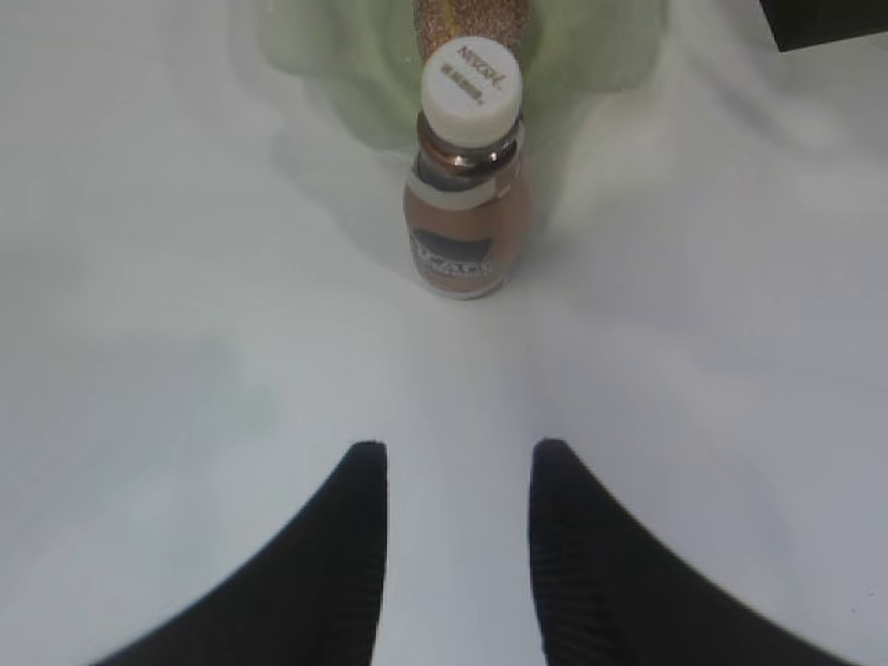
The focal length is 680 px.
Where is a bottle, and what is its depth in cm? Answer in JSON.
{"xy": [466, 193], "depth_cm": 25.7}
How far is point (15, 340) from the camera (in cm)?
36.9
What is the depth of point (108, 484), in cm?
34.9
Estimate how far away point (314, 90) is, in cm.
40.3
